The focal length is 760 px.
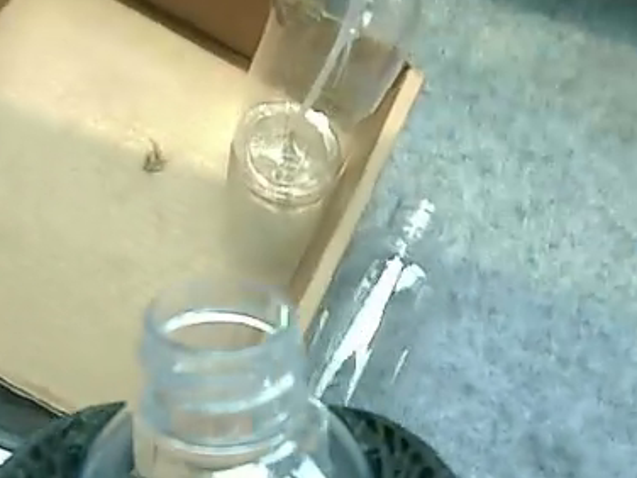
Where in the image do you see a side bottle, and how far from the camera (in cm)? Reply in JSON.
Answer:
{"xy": [375, 297], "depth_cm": 27.5}

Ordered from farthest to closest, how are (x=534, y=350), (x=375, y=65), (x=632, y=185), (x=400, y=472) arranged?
1. (x=632, y=185)
2. (x=534, y=350)
3. (x=375, y=65)
4. (x=400, y=472)

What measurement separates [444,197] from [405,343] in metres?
0.06

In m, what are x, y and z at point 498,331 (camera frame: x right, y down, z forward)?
(0.065, 0.034, 0.283)

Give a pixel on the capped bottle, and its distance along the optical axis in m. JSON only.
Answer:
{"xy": [349, 14], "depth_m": 0.200}

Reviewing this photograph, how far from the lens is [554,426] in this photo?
0.28 m

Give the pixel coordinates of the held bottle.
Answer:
(207, 355)

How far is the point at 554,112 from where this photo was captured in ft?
1.06

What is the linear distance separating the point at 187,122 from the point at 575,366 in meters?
0.17

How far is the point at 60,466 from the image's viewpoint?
100mm

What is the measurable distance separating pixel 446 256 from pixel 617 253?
0.231 feet

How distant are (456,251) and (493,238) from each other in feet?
0.06

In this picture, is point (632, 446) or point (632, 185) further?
point (632, 185)

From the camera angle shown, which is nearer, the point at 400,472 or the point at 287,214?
the point at 400,472

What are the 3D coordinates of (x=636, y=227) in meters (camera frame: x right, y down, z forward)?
(0.124, -0.004, 0.313)

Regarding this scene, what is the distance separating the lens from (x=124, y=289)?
252 millimetres

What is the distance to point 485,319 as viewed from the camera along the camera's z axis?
0.928ft

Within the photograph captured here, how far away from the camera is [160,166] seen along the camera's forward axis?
0.27 m

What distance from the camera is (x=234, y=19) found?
278 mm

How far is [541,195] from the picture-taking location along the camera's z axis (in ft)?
1.01
